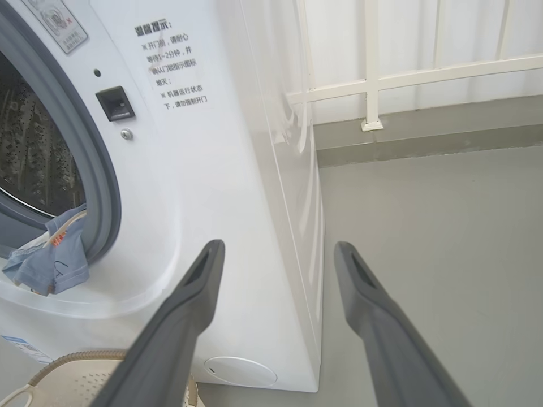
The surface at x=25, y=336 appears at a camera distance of 461 mm.
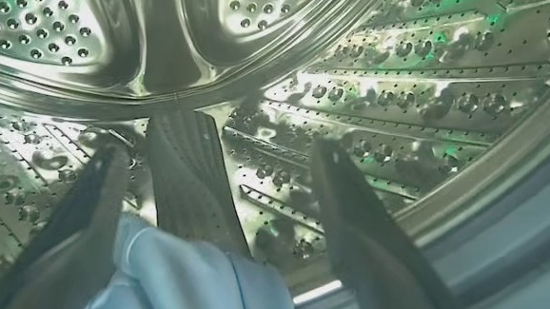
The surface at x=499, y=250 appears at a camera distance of 175 mm.
